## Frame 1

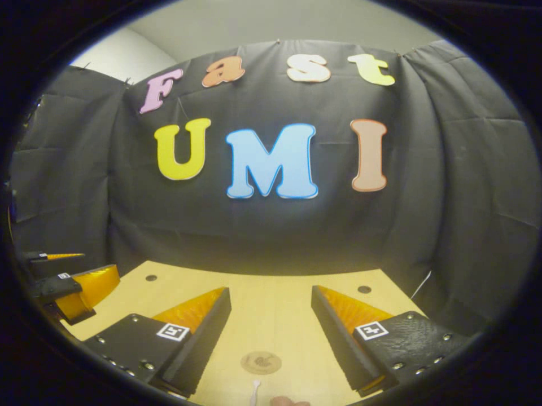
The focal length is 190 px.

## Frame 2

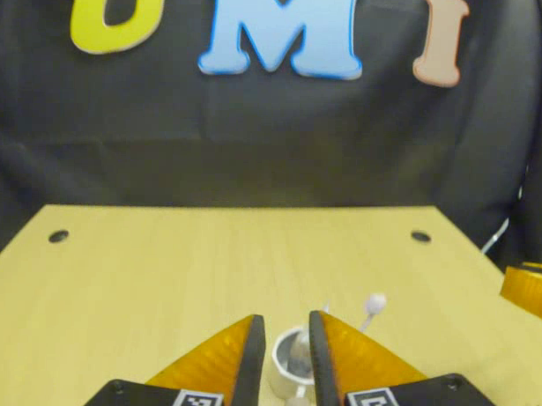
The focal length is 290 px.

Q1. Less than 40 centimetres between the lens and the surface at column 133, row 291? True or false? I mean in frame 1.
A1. false

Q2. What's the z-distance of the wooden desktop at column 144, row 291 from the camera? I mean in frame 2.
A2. 39.5 centimetres

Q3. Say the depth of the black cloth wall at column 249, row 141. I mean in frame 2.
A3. 67.8 centimetres

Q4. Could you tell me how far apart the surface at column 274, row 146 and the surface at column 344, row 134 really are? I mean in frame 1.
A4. 25.7 centimetres

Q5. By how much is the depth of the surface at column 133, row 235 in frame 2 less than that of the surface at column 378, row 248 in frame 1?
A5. 11.9 centimetres

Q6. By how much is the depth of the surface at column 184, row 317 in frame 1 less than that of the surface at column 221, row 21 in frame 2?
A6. 41.0 centimetres

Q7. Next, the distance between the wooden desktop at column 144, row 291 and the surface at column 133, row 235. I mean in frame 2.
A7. 16.4 centimetres

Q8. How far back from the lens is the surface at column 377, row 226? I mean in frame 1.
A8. 62.1 centimetres

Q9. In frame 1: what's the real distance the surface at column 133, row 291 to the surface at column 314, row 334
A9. 70.0 centimetres

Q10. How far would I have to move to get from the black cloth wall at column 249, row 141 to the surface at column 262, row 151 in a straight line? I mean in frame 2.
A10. 4.2 centimetres

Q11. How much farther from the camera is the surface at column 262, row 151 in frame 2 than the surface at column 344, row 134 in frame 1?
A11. 10.7 centimetres

